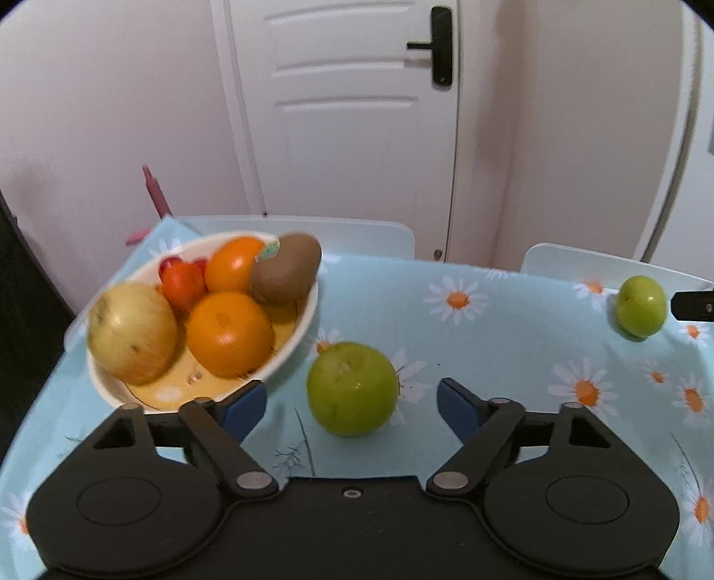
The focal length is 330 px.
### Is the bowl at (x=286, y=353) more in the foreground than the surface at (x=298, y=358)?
Yes.

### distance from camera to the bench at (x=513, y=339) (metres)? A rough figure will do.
0.24 m.

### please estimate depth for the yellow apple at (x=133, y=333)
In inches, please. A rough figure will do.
7 in.

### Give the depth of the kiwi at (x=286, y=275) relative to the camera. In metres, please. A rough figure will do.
0.21 m.

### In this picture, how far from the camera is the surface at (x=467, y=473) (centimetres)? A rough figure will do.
6 cm.

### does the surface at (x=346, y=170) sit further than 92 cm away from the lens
Yes.

